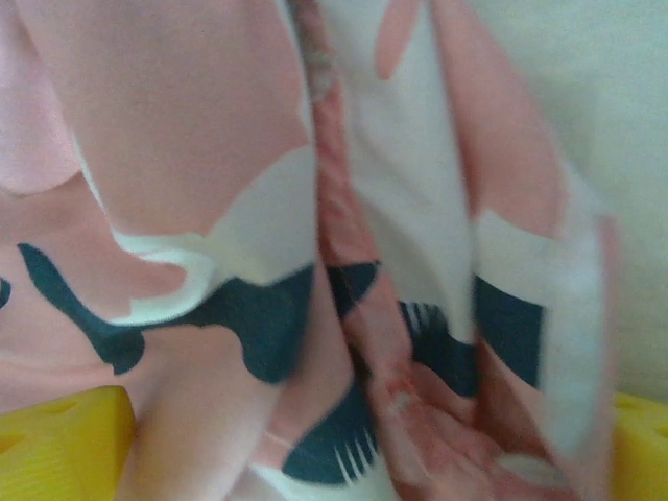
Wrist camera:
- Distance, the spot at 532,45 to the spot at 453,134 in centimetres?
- 2.6 centimetres
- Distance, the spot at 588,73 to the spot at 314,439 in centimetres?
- 8.6 centimetres
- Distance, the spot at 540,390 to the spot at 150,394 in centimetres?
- 8.0 centimetres
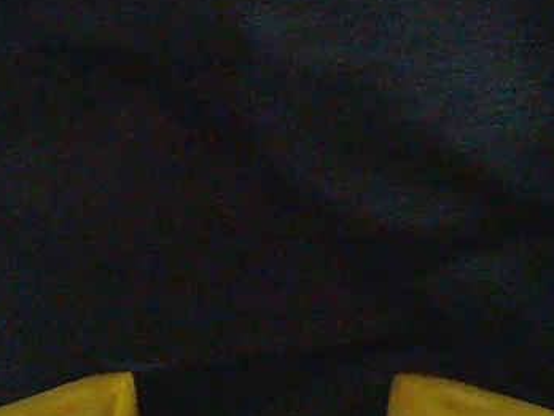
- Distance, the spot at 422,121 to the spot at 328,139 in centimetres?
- 1.2 centimetres
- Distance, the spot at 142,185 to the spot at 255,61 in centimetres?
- 2.5 centimetres
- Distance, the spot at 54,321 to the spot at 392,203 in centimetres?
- 5.6 centimetres
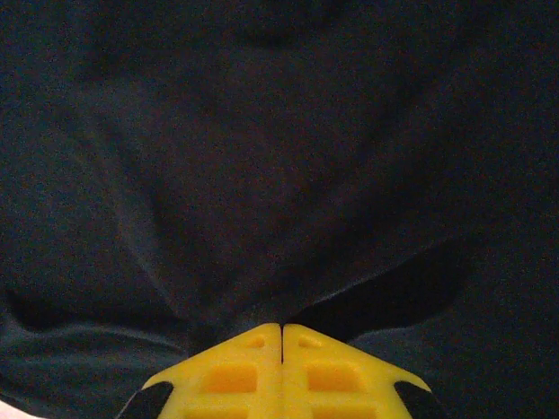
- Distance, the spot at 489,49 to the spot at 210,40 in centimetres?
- 10.4 centimetres
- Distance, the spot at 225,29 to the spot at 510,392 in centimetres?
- 18.7 centimetres
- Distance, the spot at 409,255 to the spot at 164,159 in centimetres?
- 11.8 centimetres
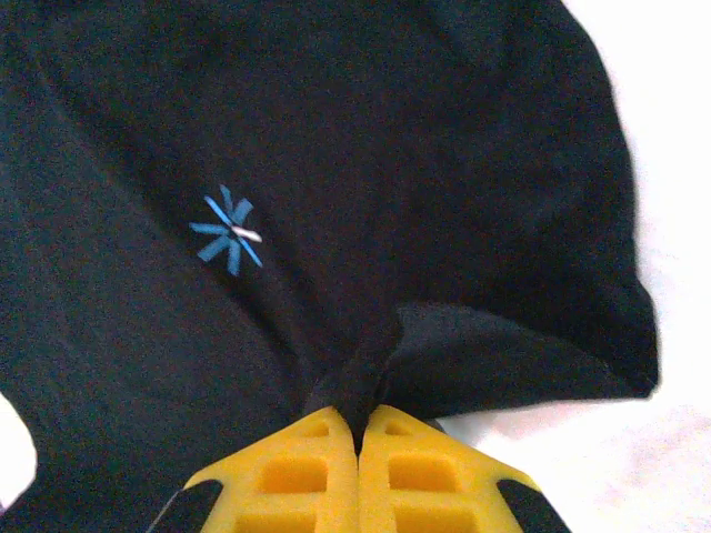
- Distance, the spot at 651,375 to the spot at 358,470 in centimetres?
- 15.0 centimetres
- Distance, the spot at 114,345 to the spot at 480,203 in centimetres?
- 29.8 centimetres
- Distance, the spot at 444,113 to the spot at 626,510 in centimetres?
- 18.4 centimetres
